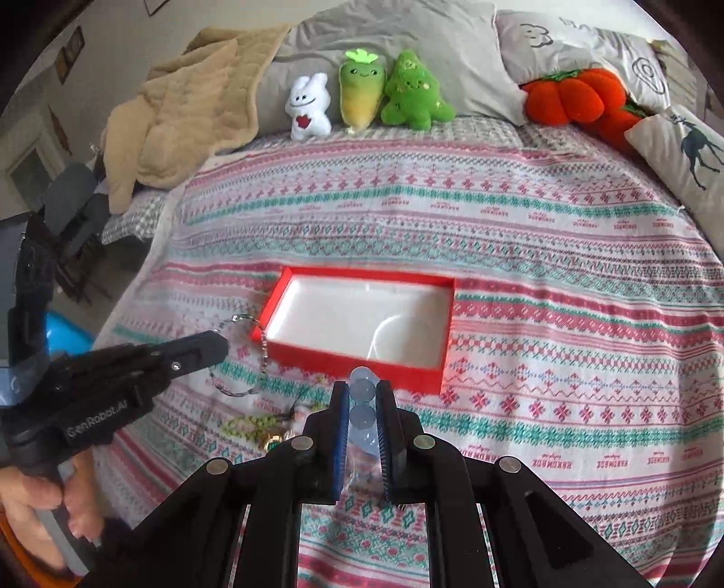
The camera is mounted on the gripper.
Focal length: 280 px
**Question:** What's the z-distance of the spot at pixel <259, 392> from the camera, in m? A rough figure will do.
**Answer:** I'd estimate 0.28 m.

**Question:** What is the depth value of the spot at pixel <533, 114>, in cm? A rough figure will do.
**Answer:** Estimated at 48 cm.

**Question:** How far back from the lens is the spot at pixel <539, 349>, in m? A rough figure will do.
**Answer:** I'd estimate 0.23 m.

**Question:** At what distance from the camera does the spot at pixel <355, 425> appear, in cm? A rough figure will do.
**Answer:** It's roughly 11 cm from the lens.

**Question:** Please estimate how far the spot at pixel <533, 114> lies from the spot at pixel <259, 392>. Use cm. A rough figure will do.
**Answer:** About 84 cm.

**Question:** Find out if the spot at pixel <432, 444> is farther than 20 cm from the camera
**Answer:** No.

